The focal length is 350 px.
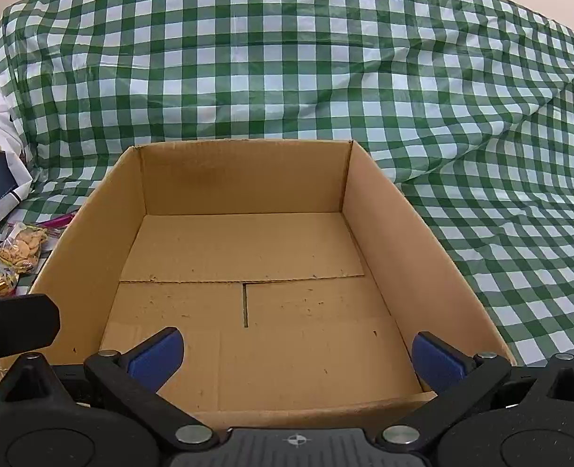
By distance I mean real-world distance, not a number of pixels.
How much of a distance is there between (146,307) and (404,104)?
564 millimetres

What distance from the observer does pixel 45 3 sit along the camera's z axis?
0.49m

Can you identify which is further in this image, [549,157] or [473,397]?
[549,157]

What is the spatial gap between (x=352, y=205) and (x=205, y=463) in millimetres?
402

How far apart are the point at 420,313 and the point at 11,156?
649mm

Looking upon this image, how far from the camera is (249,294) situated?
344mm

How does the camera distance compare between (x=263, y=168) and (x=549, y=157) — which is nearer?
(x=263, y=168)

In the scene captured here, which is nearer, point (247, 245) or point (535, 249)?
point (247, 245)

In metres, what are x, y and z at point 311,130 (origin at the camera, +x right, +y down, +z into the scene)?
(0.045, -0.189, 0.625)

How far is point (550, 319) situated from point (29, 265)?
67.5 centimetres

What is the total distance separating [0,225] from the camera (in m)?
0.45

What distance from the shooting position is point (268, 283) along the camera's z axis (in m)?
0.36

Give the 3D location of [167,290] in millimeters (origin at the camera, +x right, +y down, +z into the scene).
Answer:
(-123, 57, 342)

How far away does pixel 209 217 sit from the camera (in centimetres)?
45.9

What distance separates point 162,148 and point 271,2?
38.0cm

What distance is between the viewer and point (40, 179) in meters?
0.59

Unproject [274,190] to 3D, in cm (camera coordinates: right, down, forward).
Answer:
(-1.6, -5.5, 45.4)

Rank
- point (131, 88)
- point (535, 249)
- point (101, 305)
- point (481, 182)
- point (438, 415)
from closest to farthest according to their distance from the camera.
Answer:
point (438, 415)
point (101, 305)
point (535, 249)
point (131, 88)
point (481, 182)

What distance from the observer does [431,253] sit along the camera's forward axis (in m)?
0.25

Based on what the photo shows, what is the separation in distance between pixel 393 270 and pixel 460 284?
11.0 cm

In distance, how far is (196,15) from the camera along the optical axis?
553mm

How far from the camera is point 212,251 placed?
0.40 m

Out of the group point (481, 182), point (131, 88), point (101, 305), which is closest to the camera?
point (101, 305)
